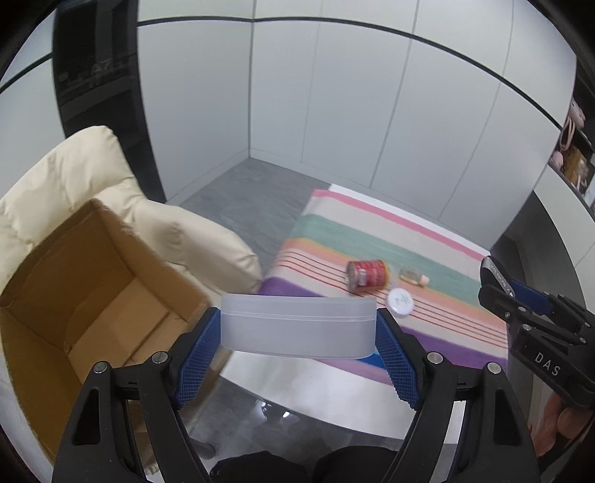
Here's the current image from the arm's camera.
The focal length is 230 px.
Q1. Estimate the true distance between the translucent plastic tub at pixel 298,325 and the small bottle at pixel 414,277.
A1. About 15.7 inches apart.

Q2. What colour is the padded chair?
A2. Cream

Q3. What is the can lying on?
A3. The can is lying on a striped cloth on the table.

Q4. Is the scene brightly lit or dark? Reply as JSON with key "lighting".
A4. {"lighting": "brightly lit"}

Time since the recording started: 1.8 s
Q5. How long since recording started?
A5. The recording started 1.8 s ago.

